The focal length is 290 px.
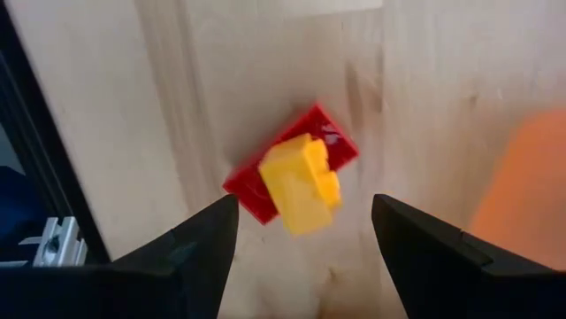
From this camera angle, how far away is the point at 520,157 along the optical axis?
0.499ft

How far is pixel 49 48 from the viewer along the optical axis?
148mm

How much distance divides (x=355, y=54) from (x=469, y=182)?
0.317ft

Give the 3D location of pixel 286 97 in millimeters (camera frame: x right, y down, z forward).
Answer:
(2, -33, 149)

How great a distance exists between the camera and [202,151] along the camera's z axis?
0.540 feet

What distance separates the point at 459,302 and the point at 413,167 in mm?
108

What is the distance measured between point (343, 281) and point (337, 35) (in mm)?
153

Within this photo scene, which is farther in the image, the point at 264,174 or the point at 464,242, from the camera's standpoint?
the point at 264,174

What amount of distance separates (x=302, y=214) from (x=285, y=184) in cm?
1.4

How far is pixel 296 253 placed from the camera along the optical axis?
0.615 ft

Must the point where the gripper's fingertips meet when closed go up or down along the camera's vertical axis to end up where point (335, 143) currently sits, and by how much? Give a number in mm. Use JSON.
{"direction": "up", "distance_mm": 26}

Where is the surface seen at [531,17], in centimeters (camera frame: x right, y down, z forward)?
(11.2, -6.4, 12.7)

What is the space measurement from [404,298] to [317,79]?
10.3cm

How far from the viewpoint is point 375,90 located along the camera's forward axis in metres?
0.144

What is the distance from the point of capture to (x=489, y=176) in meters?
0.157

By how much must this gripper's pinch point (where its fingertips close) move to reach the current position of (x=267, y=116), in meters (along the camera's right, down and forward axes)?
(-0.019, -0.042, 0.045)

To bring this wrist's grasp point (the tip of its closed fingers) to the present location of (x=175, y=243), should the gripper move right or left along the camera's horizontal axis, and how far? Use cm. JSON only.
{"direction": "left", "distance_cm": 3.5}

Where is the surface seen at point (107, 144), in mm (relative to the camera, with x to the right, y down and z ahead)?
(-103, -9, 167)

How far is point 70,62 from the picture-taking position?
15.1cm

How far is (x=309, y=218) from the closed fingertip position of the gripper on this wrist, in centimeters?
0.4

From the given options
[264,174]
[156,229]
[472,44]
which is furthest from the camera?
[156,229]

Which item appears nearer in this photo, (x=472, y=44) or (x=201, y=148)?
(x=472, y=44)

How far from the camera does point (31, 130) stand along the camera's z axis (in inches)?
6.53

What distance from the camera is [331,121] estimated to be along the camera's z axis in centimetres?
12.8

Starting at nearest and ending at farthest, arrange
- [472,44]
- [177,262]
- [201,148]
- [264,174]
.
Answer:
[177,262] → [264,174] → [472,44] → [201,148]

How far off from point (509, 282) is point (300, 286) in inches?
6.55

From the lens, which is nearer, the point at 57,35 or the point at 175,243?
the point at 175,243
